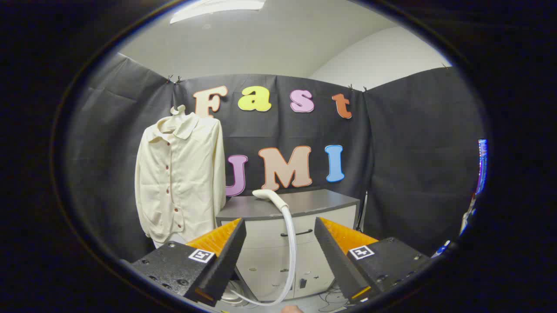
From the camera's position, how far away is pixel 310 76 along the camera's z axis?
1.959 m

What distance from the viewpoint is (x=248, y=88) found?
2.899 feet

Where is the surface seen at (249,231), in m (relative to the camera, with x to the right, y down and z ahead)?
(-0.107, 0.268, 0.391)

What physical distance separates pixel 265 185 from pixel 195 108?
2.620 ft

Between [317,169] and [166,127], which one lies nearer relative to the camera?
[166,127]

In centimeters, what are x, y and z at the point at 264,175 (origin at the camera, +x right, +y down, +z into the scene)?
(-11.2, 11.3, 87.4)

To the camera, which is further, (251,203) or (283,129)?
(283,129)

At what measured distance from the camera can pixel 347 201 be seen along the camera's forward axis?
0.480 metres

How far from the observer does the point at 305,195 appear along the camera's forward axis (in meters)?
0.662

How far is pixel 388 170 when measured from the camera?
81.3 centimetres

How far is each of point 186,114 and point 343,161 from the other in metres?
1.223

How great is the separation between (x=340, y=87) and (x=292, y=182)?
1.042 meters

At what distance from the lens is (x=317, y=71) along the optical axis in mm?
1771

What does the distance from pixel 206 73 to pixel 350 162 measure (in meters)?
2.295

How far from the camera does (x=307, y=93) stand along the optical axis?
963 millimetres

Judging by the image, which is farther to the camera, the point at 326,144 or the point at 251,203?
the point at 326,144

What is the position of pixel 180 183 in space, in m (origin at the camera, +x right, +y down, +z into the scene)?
(-0.363, 0.098, 0.397)

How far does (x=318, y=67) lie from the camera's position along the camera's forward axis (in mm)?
1705

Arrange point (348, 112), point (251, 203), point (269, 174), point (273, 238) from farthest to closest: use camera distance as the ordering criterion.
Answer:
point (348, 112) → point (269, 174) → point (251, 203) → point (273, 238)

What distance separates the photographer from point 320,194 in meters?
0.667

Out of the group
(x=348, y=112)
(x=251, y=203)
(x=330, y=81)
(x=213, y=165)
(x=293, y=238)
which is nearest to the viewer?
(x=293, y=238)

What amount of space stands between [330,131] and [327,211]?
72.6 centimetres

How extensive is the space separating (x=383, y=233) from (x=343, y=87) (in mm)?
1496
